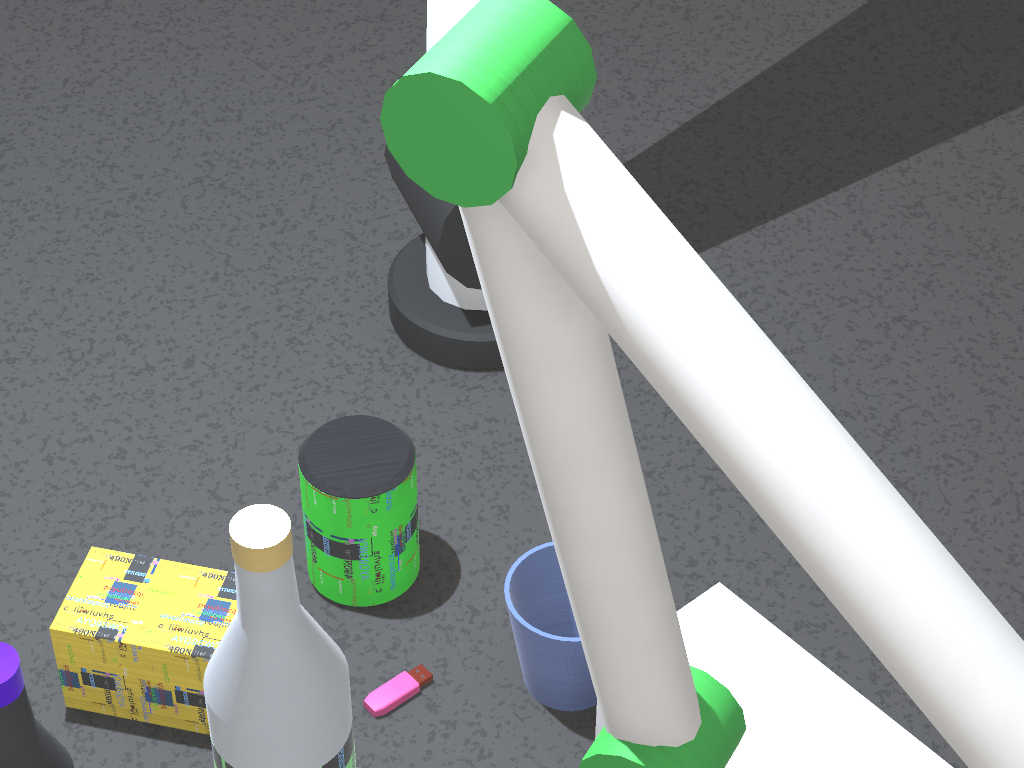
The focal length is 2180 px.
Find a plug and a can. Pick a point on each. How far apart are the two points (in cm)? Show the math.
Plug: at (397, 690), depth ≈ 136.0 cm
Can: at (360, 510), depth ≈ 135.4 cm
Difference in the image plane ≈ 11.5 cm
Depth difference = 136.0 - 135.4 = 0.6 cm
Total distance = √(difference in the image plane² + depth difference²) = √(11.5² + 0.6²) = 11.5 cm
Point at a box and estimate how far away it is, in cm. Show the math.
Pixel: (141, 637)
Edge pixels: (123, 717), (155, 558)
Size in pixels = √((155 - 123)² + (717 - 558)²) = 162 px
Real size ≈ 10.0 cm
Distance from the camera = focal length · real size / size in pixels = 2180 · 10.0 / 162 = 134.6 cm
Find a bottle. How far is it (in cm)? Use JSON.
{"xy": [275, 663], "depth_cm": 109.8}
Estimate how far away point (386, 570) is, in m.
1.40
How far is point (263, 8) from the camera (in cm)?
193.8
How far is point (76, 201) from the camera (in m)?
1.73
